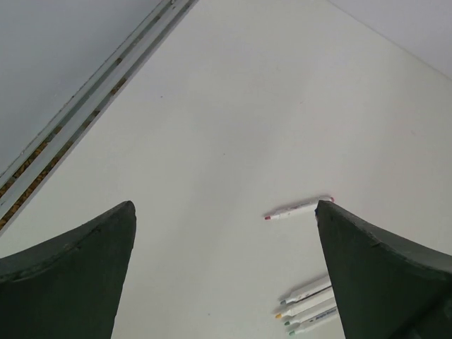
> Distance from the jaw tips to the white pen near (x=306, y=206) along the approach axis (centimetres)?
15.7 centimetres.
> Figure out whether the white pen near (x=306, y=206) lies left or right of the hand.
Right.
